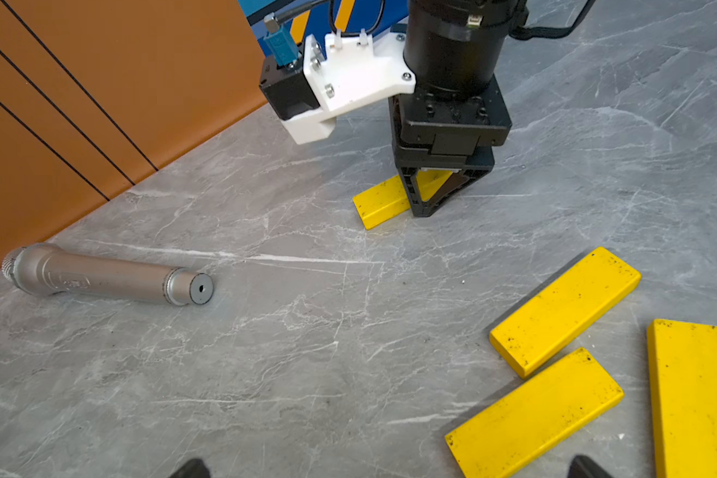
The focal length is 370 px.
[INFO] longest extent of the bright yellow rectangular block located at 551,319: 4 in
